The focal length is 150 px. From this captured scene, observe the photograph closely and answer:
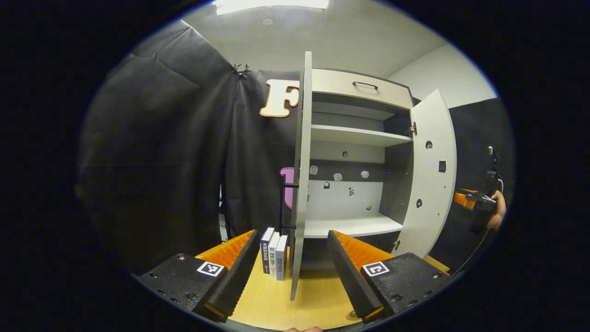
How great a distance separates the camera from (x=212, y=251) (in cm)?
8.6

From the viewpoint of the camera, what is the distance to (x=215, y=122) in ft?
2.161

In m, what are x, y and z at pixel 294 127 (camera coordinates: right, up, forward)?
(0.002, 0.276, 0.834)

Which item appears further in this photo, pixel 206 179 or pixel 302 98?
pixel 206 179

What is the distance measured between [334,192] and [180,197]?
2.397ft

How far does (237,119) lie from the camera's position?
79.9 cm

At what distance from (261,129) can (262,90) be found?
313mm

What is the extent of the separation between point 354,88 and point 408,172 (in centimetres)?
47.0

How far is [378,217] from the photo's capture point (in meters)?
0.656

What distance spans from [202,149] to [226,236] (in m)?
0.635

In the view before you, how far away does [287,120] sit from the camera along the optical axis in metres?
0.828

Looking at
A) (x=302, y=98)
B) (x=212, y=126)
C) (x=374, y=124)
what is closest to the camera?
(x=302, y=98)

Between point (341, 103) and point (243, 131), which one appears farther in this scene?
point (243, 131)

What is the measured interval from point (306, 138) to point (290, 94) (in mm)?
745

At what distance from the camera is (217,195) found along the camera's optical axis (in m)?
0.710

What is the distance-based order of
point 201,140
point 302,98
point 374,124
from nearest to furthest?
point 302,98 → point 201,140 → point 374,124

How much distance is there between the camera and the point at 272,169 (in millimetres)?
850

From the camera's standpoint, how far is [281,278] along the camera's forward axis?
51.9 cm

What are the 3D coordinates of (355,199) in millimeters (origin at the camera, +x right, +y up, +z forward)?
(342, -198, 751)

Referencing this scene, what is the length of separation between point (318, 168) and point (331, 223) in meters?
0.319

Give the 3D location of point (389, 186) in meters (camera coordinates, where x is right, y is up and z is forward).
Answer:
(0.513, -0.110, 0.666)

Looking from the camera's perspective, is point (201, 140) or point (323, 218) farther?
point (323, 218)

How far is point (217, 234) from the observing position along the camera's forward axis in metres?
0.685
